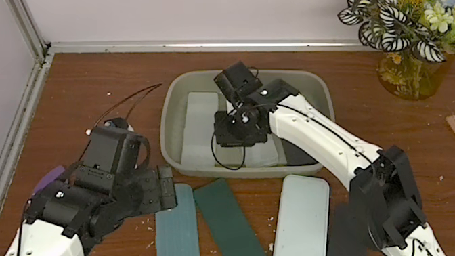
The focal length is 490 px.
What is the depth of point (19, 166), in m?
1.023
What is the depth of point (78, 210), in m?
0.540
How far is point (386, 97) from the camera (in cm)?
114.1
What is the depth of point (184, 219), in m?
0.925
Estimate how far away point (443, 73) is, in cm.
108.8
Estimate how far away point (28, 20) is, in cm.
117.5
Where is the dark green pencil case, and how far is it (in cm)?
(243, 255), 89.5 cm
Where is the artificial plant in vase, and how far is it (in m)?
(417, 22), 0.931 m
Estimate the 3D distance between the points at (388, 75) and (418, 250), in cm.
52.0
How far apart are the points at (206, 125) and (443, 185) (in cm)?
50.3
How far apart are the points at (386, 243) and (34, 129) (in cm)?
79.7
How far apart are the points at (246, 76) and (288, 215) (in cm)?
27.7
